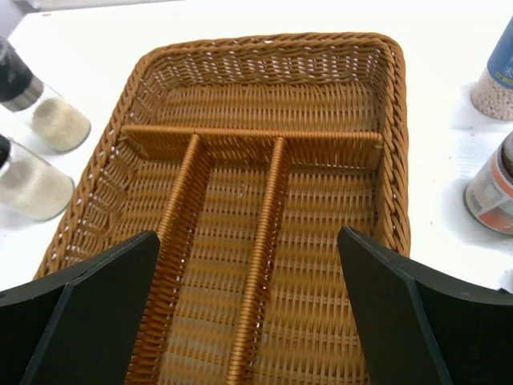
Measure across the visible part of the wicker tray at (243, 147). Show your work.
Physical span ≈ 29.2 cm
Opposite edges: (69, 207), (407, 209)
Span in the image = sqrt((407 - 69)^2 + (209 - 207)^2) = 338 px
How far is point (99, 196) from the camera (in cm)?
31.3
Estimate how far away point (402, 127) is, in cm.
25.4
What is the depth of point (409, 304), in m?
0.079
